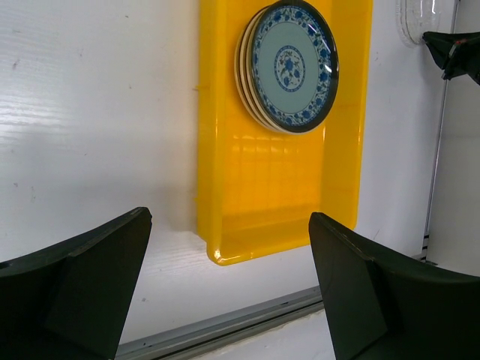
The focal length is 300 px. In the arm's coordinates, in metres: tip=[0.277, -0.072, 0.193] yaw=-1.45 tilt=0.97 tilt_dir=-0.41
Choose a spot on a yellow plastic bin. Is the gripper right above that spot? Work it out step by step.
Yellow plastic bin: at (264, 179)
Going straight down, the gripper lands at: (128, 184)
Offset right in the picture ≈ 0.177 m
Offset up in the picture ≈ -0.002 m
Picture right, in the arm's axes = (cos(yaw), sin(yaw)) = (cos(-1.45), sin(-1.45)) = (0.121, -0.993)
Picture up, in the arm's axes = (-sin(yaw), cos(yaw)) = (0.993, 0.121)
Move = offset right * picture right + offset up * picture up = 0.177 * (0.121, -0.993) + (-0.002) * (0.993, 0.121) = (0.019, -0.176) m
New position = tip + move = (0.277, -0.072) + (0.019, -0.176) = (0.296, -0.248) m
Length of the move = sqrt(0.019^2 + (-0.176)^2) = 0.177 m
Lined up (within 0.02 m)? 0.177 >= 0.02, so no
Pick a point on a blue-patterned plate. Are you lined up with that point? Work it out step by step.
Blue-patterned plate: at (294, 59)
Going straight down, the gripper lands at: (128, 184)
Offset right in the picture ≈ 0.187 m
Offset up in the picture ≈ 0.146 m
Picture right, in the arm's axes = (cos(yaw), sin(yaw)) = (cos(-1.45), sin(-1.45)) = (0.121, -0.993)
Picture up, in the arm's axes = (-sin(yaw), cos(yaw)) = (0.993, 0.121)
Move = offset right * picture right + offset up * picture up = 0.187 * (0.121, -0.993) + 0.146 * (0.993, 0.121) = (0.168, -0.168) m
New position = tip + move = (0.277, -0.072) + (0.168, -0.168) = (0.445, -0.240) m
Length of the move = sqrt(0.168^2 + (-0.168)^2) = 0.238 m
Lined up (within 0.02 m)? 0.238 >= 0.02, so no
